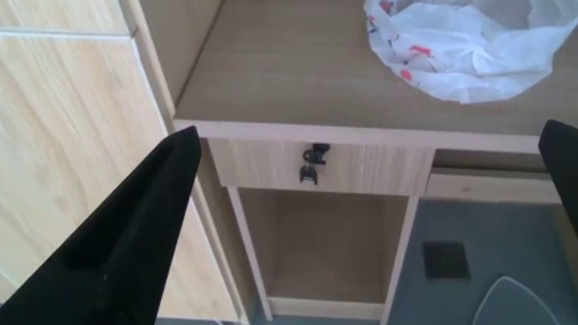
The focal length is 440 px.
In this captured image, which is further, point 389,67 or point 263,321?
point 263,321

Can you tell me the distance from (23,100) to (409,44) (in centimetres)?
45.1

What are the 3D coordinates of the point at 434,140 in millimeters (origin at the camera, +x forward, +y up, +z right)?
(489, 24, 169)

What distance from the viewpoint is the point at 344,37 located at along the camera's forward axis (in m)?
0.599

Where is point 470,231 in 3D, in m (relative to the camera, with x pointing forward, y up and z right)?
(1.111, -0.183, 0.482)

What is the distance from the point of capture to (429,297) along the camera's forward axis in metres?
1.023

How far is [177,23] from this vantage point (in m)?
0.521

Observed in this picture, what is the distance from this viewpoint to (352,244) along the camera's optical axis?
999 mm

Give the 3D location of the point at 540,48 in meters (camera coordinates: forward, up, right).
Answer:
(0.464, 0.128, 0.283)

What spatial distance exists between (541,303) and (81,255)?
115.8cm

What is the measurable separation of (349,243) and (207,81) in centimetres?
58.4

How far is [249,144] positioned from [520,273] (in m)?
0.850

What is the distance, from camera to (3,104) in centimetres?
53.5

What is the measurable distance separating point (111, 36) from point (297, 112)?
0.683 feet

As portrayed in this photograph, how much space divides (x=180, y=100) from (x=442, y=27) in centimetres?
32.1

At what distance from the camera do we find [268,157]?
0.556m

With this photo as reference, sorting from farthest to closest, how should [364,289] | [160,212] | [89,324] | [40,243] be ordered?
[364,289]
[40,243]
[160,212]
[89,324]

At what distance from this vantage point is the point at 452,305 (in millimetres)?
1008

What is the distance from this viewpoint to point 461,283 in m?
1.037

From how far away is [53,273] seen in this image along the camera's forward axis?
83 mm

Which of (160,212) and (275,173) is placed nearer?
(160,212)

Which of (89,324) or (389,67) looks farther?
(389,67)

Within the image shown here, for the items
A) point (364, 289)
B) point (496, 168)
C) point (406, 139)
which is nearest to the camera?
point (406, 139)
